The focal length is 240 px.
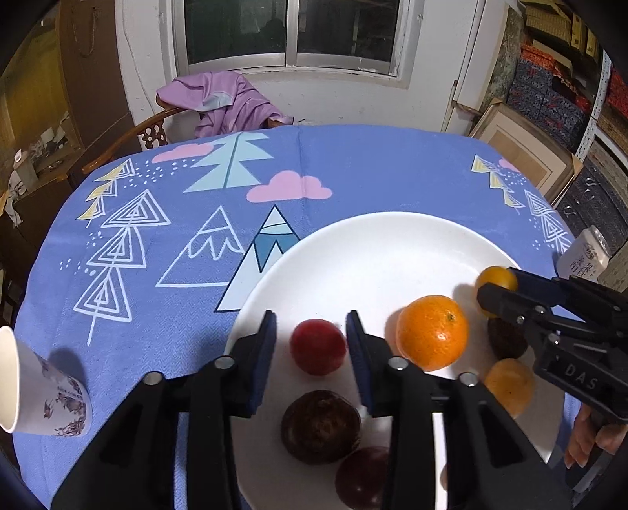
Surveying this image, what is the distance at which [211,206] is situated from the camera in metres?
0.226

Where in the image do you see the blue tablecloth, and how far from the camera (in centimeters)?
[373,169], 27.6 centimeters

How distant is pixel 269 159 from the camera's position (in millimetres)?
275

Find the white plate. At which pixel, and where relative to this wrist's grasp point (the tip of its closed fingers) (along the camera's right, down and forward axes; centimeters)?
(373,243), offset (4.7, -4.6, 4.7)

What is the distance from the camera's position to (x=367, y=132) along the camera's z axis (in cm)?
33.3

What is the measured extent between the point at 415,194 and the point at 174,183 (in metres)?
0.287

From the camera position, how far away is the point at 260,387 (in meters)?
0.076

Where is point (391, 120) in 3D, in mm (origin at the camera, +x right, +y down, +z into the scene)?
(427, -729, 1070)

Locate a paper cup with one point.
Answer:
(40, 388)

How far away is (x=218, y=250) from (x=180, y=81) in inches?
33.29

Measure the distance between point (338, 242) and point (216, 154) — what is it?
0.733 ft

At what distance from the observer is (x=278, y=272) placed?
143 mm

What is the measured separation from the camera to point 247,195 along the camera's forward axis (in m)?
0.237

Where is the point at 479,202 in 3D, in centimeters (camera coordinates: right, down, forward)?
(23.1, -7.7, 26.5)

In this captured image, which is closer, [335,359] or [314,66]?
[335,359]

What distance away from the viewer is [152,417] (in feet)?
0.153

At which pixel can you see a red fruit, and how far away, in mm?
[318,347], 118 mm

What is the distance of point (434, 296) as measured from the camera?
0.425 ft

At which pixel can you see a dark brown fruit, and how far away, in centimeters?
(320,426), 9.6 centimeters

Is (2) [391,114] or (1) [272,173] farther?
(2) [391,114]

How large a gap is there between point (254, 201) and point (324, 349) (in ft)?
0.543

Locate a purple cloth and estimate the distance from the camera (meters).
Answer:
[223, 101], 0.645 meters

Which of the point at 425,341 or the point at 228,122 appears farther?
the point at 228,122
